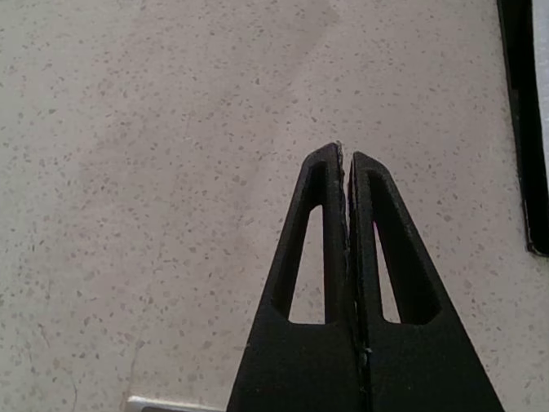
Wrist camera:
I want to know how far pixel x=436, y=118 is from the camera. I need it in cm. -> 36.3 centimeters.
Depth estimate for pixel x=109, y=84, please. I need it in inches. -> 14.6 inches.
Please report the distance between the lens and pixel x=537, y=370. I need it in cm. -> 28.8 centimeters.
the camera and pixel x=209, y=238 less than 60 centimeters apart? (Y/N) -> Y.
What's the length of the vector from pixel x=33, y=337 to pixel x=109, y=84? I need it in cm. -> 17.5 centimeters.
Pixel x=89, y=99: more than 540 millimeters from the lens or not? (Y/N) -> N.
